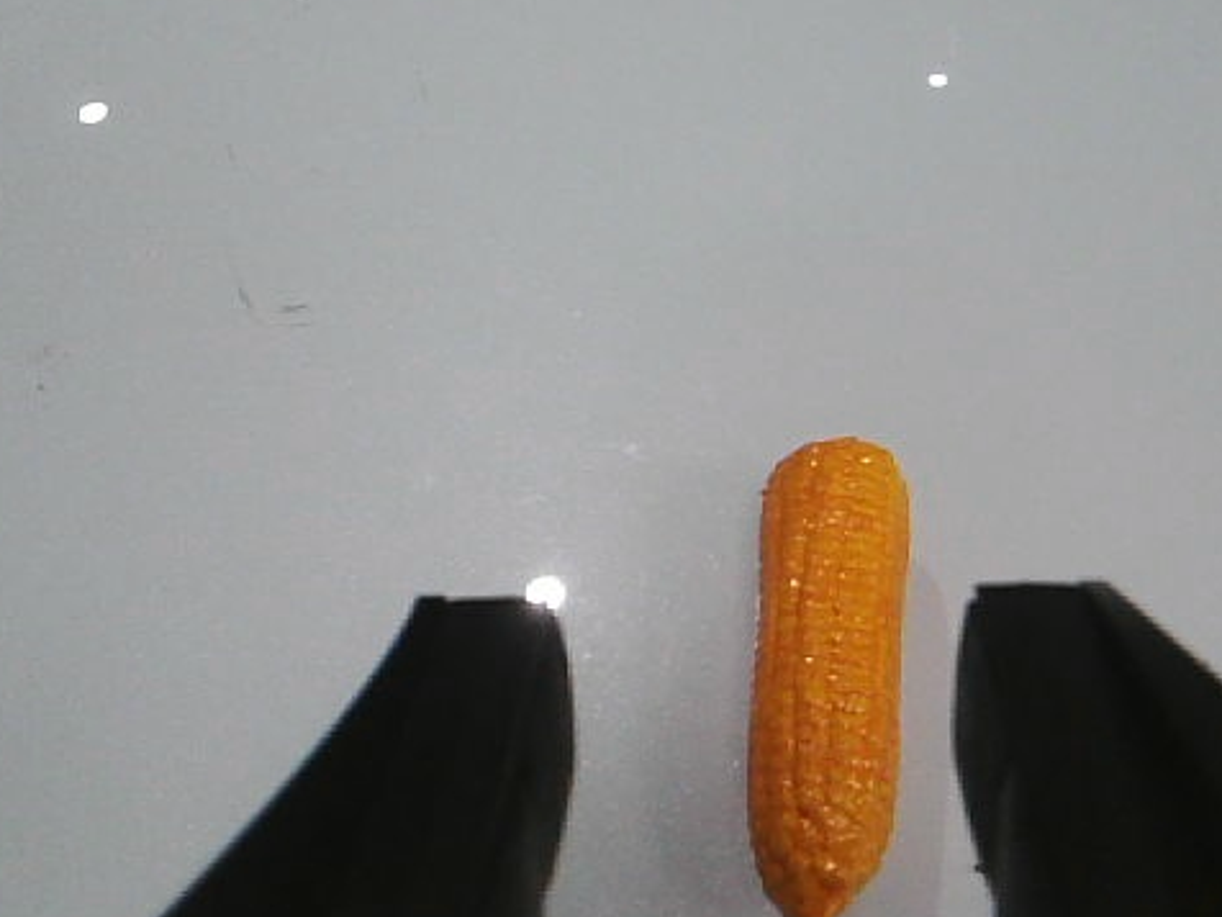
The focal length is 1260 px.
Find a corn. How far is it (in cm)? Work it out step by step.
Location: (825, 735)
Edges: (755, 682), (898, 689)
Size in the image = √((898 - 755)² + (689 - 682)²) = 143 px
Actual size ≈ 3.8 cm
Distance = focal length × actual size / size in the image = 1260 × 3.8 / 143 = 33.5 cm
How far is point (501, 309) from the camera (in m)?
0.480
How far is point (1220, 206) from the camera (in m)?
0.495
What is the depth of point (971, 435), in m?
0.428
